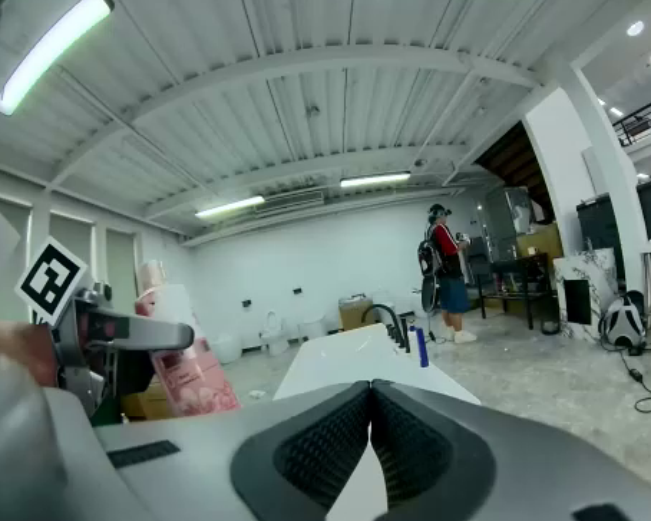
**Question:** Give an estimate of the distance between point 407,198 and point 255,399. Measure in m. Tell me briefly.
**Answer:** That's roughly 4.59 m.

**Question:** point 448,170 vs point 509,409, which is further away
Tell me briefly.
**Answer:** The more distant is point 448,170.

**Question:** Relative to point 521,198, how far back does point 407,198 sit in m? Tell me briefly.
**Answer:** My estimate is 1.96 m.

